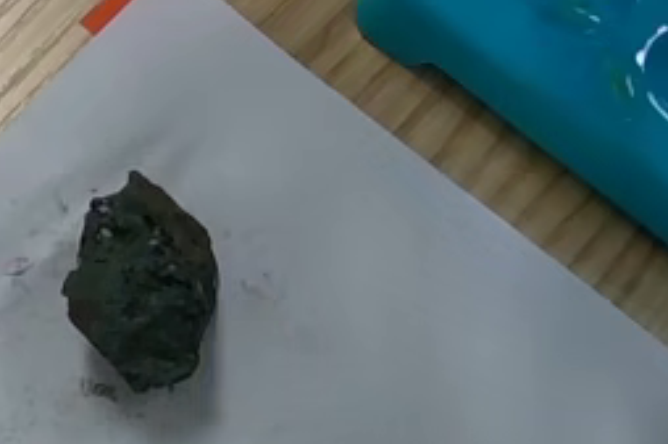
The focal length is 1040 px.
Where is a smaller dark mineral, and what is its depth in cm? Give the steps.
Location: (140, 292)
Edges: (87, 219), (199, 345)
Span in pixels = √((199 − 87)² + (345 − 219)²) = 169 px
Real span ≈ 2.2 cm
Distance from the camera = focal length × real span ÷ span in pixels = 1040 × 2.2 ÷ 169 = 13.5 cm
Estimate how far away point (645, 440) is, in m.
0.15
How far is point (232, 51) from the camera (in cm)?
16.5
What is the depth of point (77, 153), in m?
0.16
